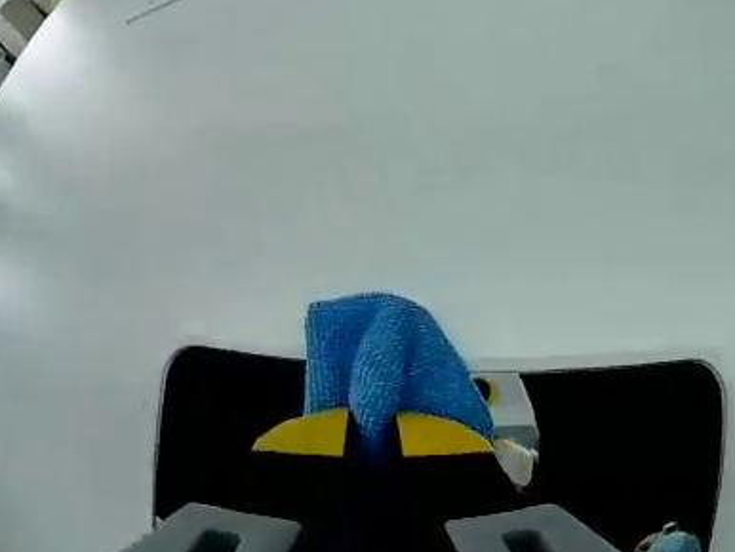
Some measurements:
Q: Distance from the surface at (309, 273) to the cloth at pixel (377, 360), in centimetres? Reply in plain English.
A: Straight-line distance, the cloth at pixel (377, 360) to the surface at (309, 273): 6.6 cm.
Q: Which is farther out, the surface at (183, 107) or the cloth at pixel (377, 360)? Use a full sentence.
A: In terms of distance to the camera, between the surface at (183, 107) and the cloth at pixel (377, 360) the larger belongs to the surface at (183, 107).
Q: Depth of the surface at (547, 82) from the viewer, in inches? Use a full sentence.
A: Measured from the camera, the surface at (547, 82) is 6.4 in away.
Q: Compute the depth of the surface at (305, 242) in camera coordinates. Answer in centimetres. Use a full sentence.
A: The depth of the surface at (305, 242) is 16.5 cm.
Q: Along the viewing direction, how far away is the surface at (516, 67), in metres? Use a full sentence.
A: From where the picture was taken, the surface at (516, 67) is about 0.168 m away.
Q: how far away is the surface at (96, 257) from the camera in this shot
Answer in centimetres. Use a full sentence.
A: The surface at (96, 257) is at a depth of 19.4 cm.
